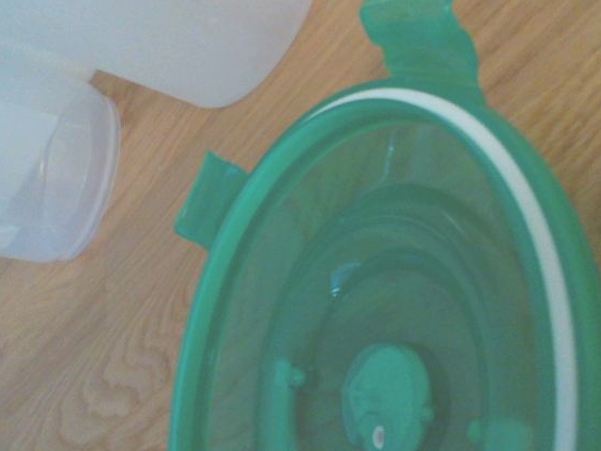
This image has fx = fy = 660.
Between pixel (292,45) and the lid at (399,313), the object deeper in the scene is pixel (292,45).
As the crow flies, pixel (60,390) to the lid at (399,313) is 9.8in.
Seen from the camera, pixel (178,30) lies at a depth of 9.3in.
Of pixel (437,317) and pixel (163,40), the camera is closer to pixel (437,317).
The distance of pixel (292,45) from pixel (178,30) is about 1.8in.
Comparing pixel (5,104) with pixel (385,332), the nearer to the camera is pixel (385,332).
